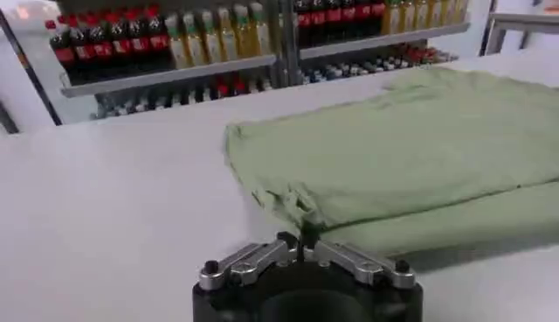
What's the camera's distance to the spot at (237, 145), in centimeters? 40.9 centimeters.
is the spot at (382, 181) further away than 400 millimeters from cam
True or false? False.
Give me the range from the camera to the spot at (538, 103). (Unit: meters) 0.445 meters.
